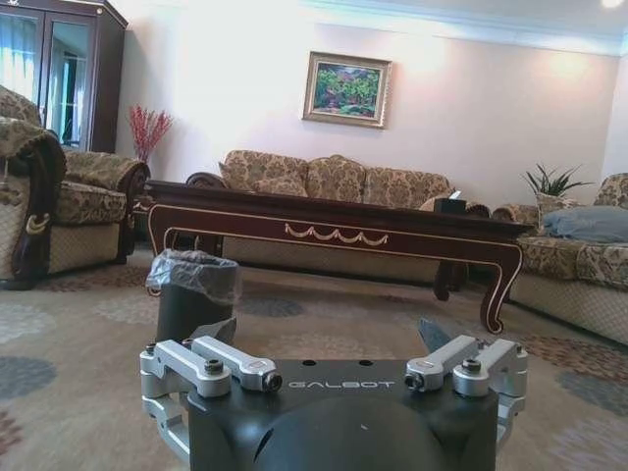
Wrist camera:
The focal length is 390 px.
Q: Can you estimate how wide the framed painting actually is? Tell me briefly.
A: 0.78 meters or so.
